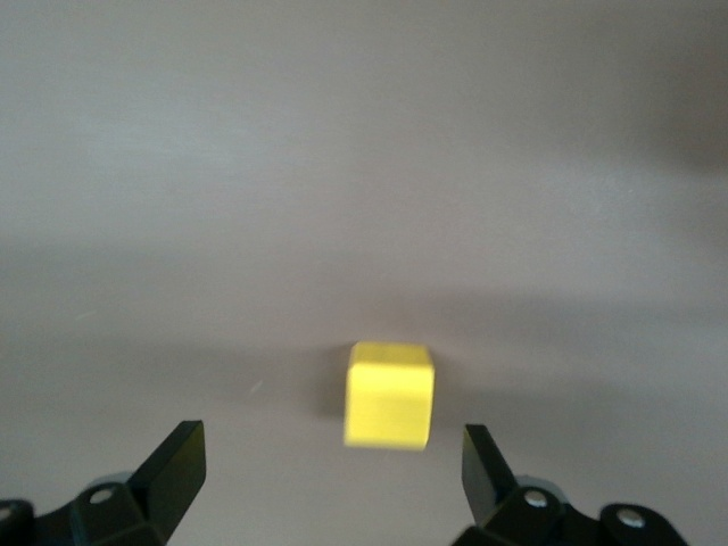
> If I'm looking through this camera, how far away is the yellow block located at (389, 394), in centimetres? A rough figure will do.
around 26 centimeters
> depth from camera for the point at (402, 476)
(Unit: centimetres) A rough figure will do.
around 31 centimeters
> Depth to the point at (441, 87), please. (Unit: centimetres) A rough figure will do.
around 27 centimeters
> Tell me the distance from the viewpoint to the point at (117, 158). (Unit: centimetres) A rough figure will do.
around 28 centimeters
> what's the real distance the yellow block located at (389, 394) to the point at (345, 121)
(Unit: centimetres) A rough figure will do.
around 17 centimeters
> How far does the camera sit from the point at (345, 121), in centimetres? A rough figure will do.
around 28 centimeters
